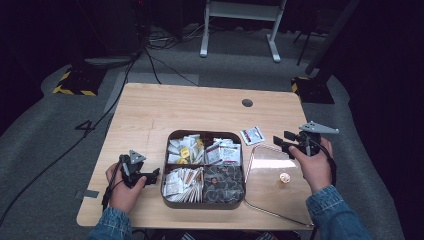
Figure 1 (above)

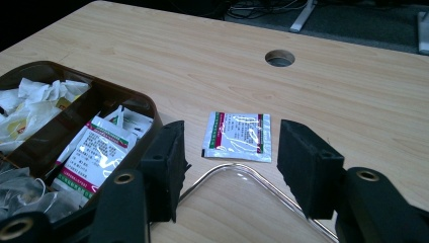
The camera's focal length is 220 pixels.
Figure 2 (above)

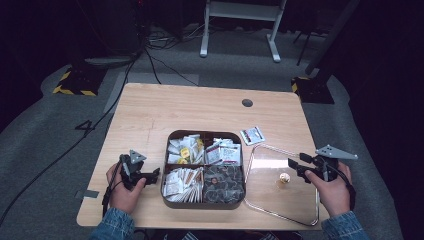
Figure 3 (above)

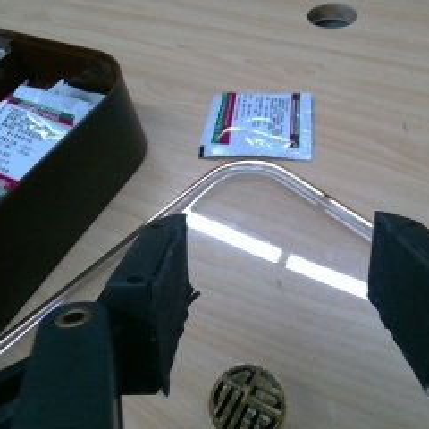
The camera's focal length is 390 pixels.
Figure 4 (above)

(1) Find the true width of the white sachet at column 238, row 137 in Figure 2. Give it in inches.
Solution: 3.3 inches.
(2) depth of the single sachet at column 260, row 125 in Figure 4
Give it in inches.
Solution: 11.7 inches.
